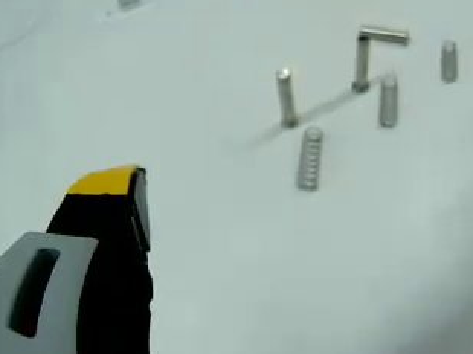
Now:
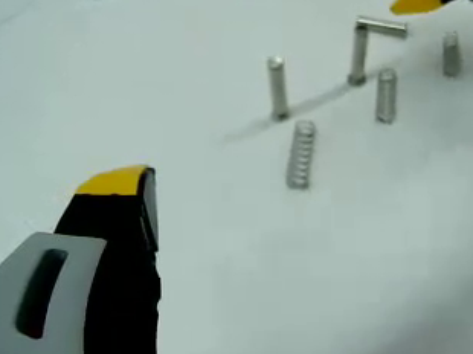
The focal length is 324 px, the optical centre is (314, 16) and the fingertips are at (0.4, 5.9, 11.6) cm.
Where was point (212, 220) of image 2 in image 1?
[227, 222]
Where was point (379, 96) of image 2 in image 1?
[382, 102]
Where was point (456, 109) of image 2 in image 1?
[456, 111]
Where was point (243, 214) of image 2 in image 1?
[256, 216]
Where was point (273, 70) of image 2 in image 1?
[282, 82]
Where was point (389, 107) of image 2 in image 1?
[392, 112]
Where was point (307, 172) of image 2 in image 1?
[316, 175]
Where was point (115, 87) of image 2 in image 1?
[130, 101]
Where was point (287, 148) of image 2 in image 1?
[297, 153]
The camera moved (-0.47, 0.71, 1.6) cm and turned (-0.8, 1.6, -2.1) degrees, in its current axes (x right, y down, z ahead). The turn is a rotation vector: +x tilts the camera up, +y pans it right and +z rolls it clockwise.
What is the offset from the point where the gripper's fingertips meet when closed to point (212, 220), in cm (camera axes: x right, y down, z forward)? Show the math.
Match in image 1: (227, 222)
Lens distortion: too large to triangulate
Depth by eye ≈ 17.5 cm
Right of the camera ≈ -6.7 cm
Down from the camera ≈ 13.4 cm
Offset = (right, down, depth) - fingertips = (-6.7, 13.4, 17.5) - (0.4, 5.9, 11.6) = (-7.1, 7.5, 5.9) cm
Between the fingers? no
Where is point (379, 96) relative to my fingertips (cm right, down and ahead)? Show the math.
Match in image 1: (382, 102)
Lens distortion: too large to triangulate
Depth by eye ≈ 26.6 cm
Right of the camera ≈ 5.5 cm
Down from the camera ≈ 6.8 cm
Offset = (right, down, depth) - fingertips = (5.5, 6.8, 26.6) - (0.4, 5.9, 11.6) = (5.1, 0.9, 15.0) cm
Between the fingers? no
